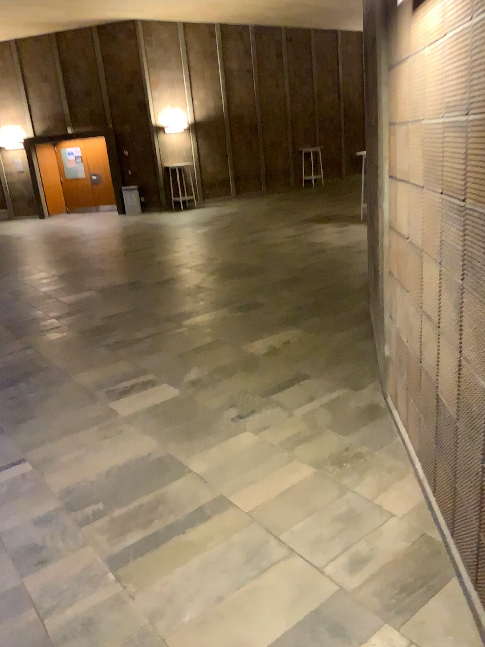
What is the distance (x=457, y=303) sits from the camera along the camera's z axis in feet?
5.79

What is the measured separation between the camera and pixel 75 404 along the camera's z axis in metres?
3.63

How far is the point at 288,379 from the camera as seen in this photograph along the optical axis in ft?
12.2

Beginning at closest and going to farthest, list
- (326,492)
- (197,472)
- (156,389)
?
(326,492) < (197,472) < (156,389)

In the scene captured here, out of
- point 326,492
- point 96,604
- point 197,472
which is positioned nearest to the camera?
point 96,604

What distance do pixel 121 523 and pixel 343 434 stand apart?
1258 mm

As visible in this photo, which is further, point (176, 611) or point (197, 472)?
point (197, 472)

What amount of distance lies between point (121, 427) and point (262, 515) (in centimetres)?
124

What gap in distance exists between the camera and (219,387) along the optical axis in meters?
3.72

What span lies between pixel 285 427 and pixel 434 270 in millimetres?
1479

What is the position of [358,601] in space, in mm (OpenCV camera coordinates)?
(413, 1003, 1888)

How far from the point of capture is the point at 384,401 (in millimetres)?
3221

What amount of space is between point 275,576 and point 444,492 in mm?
709

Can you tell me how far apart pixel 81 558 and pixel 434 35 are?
236cm

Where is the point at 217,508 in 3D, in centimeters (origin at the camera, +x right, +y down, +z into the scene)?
(-11, 88, 245)

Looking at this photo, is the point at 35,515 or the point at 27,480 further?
the point at 27,480

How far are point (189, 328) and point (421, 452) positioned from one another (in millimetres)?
3050

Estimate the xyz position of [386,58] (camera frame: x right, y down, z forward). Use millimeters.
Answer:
(714, -1270, 2641)

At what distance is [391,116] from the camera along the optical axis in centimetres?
252

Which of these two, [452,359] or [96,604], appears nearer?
[452,359]

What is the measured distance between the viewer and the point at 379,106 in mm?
3131

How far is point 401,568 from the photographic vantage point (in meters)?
2.00

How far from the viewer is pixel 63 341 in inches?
193
